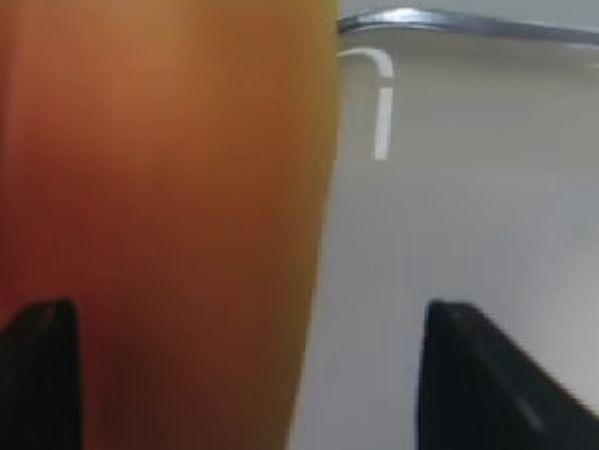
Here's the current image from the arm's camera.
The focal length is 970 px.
Question: How far is the cheese located at (133, 260) from where the picture was taken?
Answer: I'd say 11.4 cm.

Question: What's the z-distance of pixel (12, 363) from the camera?
Answer: It's about 9.8 cm away.

Question: How far away does pixel (588, 36) sit from the point where this was shot?
Answer: 17.7 cm, roughly.

